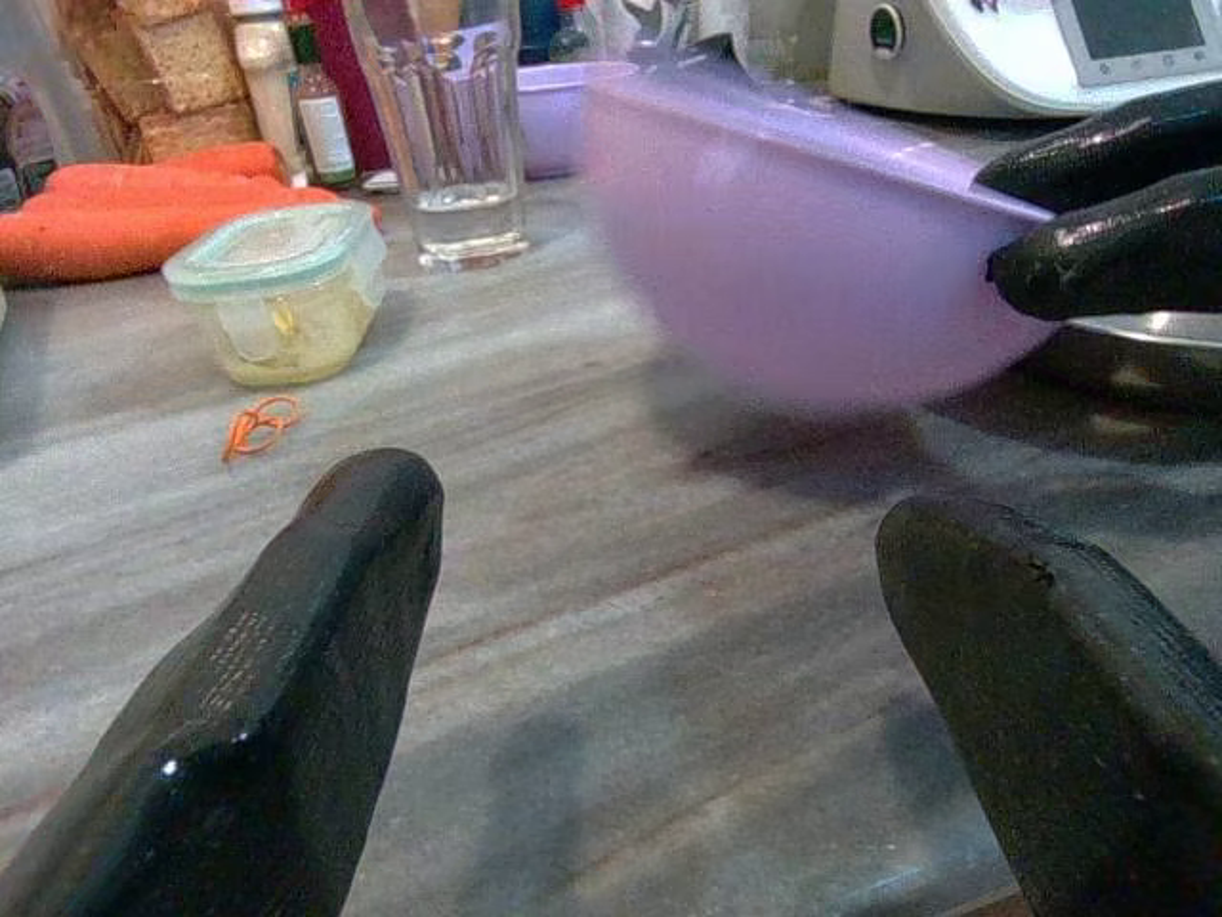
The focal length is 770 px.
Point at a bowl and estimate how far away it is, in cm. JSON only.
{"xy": [808, 243], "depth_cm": 15.4}
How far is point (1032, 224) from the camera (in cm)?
14.6
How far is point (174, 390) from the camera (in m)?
0.301
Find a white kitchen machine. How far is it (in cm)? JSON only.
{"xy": [969, 58], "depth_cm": 51.8}
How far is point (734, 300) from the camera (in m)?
0.172
